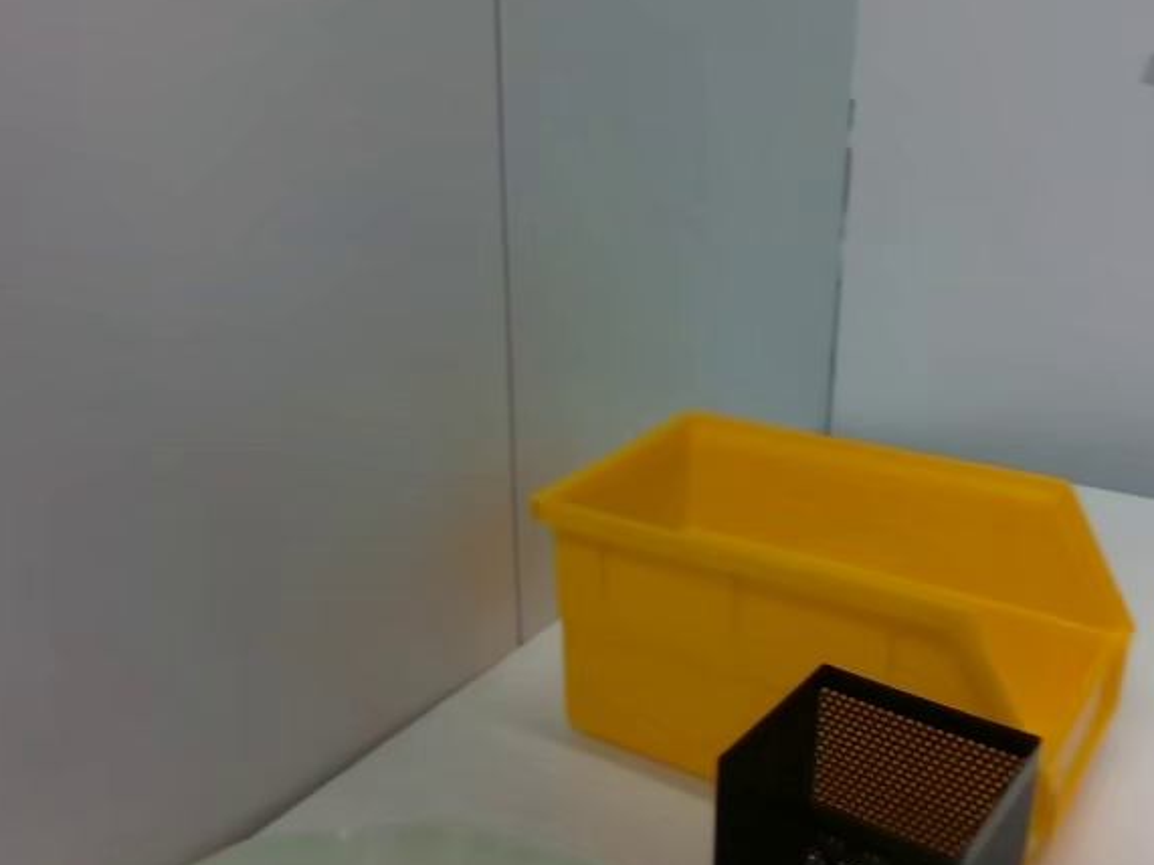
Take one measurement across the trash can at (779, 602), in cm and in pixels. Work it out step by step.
True size: about 24.7 cm
Opposite edges: (554, 544), (1121, 692)
Apparent size = sqrt((1121 - 554)^2 + (692 - 544)^2) = 586 px
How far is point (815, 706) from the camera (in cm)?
40.8
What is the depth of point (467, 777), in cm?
54.1
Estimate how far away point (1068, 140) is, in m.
0.829
